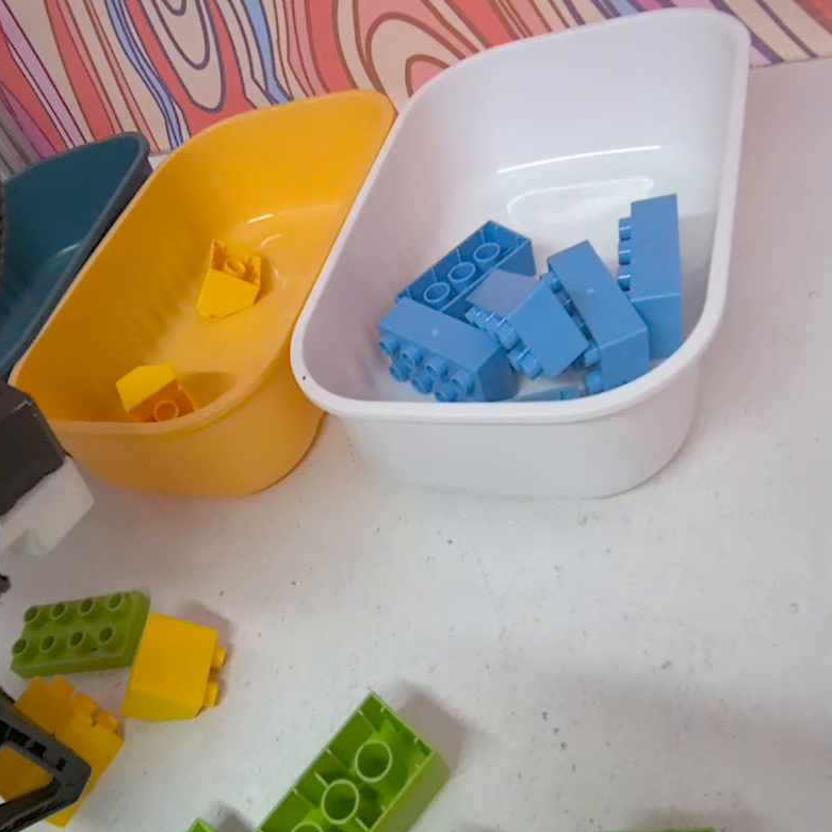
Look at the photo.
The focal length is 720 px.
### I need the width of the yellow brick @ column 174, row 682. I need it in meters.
0.03 m.

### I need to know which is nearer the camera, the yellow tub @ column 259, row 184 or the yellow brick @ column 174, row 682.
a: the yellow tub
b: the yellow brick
b: the yellow brick

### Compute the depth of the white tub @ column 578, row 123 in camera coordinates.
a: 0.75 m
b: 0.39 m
b: 0.39 m

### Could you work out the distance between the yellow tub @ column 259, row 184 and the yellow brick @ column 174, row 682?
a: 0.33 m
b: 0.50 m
a: 0.33 m

